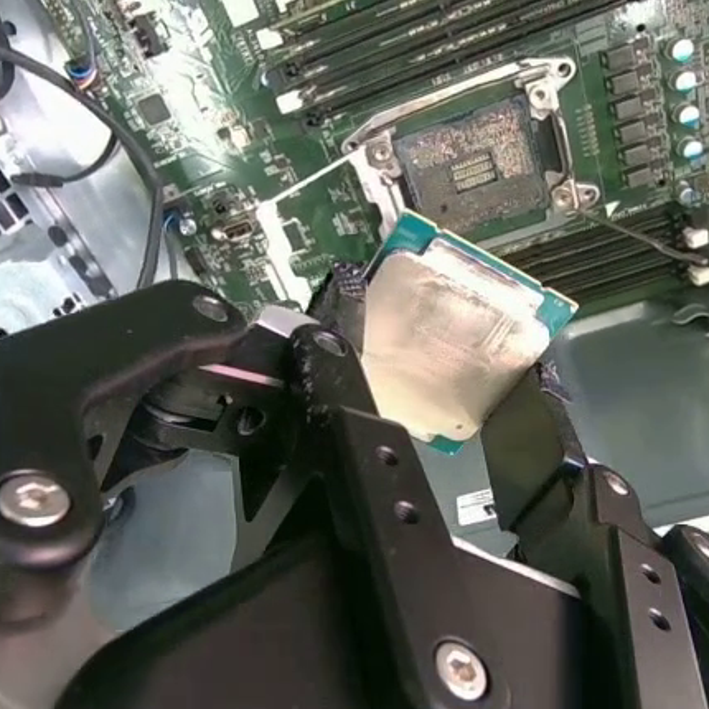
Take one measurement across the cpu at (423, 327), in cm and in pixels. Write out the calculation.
Physical span ≈ 4.0 cm
Endpoints: (365, 294), (514, 380)
Apparent span = sqrt((514 - 365)^2 + (380 - 294)^2) = 172 px
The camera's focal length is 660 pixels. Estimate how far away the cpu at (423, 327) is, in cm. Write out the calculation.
Depth = focal length * physical span / apparent span = 660 * 4.0 / 172 = 15.3 cm
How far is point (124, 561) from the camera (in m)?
0.310
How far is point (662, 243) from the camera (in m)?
0.307
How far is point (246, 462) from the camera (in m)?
0.108
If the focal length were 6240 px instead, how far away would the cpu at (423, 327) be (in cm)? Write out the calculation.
Depth = focal length * physical span / apparent span = 6240 * 4.0 / 172 = 145.1 cm
